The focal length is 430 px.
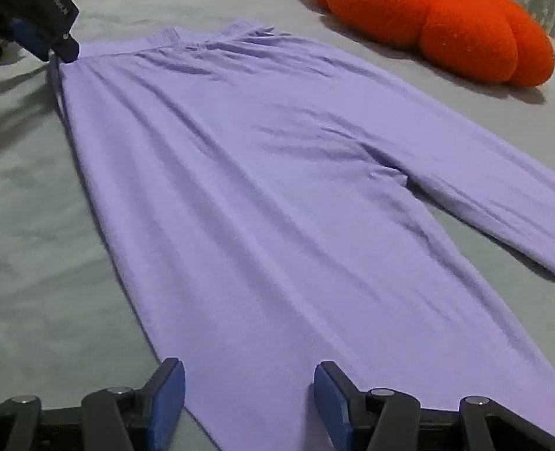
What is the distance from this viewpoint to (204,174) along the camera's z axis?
0.793ft

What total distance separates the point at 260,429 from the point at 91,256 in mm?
111

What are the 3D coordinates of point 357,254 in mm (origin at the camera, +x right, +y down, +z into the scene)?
(40, 14, 219)

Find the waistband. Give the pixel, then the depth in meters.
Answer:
[211,37], 0.390 meters

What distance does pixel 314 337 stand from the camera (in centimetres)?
17.9

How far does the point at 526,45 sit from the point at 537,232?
326 mm

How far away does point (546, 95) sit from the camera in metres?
0.548

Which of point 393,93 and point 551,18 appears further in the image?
point 551,18

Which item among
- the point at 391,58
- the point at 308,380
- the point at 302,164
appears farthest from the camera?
the point at 391,58

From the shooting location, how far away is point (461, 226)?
25.8 centimetres

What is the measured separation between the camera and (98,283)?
182 millimetres

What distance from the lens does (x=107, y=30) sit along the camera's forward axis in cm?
40.4

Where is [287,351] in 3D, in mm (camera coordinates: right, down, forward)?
(4, 51, 173)

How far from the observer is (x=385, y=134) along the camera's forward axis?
320mm

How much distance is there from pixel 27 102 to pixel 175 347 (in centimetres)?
23.8

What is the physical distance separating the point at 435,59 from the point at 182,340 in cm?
45.3

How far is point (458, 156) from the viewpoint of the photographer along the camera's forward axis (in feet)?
1.057

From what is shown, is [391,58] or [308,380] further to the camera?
[391,58]
